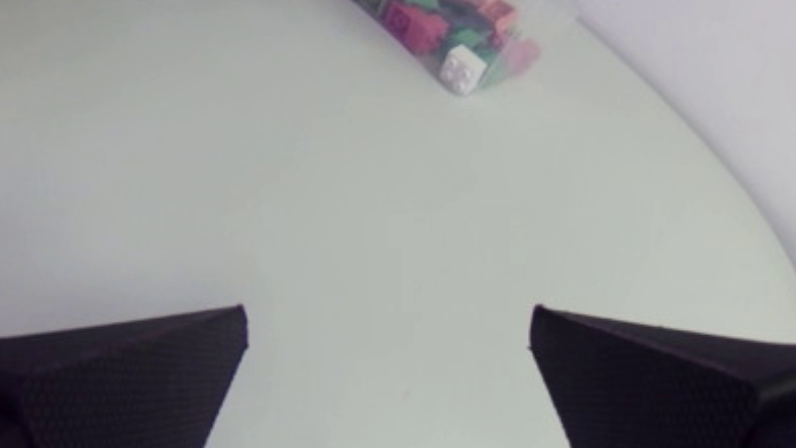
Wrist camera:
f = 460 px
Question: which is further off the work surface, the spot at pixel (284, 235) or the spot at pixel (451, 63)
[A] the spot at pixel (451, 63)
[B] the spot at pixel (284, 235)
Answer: [A] the spot at pixel (451, 63)

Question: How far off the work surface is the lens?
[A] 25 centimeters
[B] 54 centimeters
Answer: [A] 25 centimeters

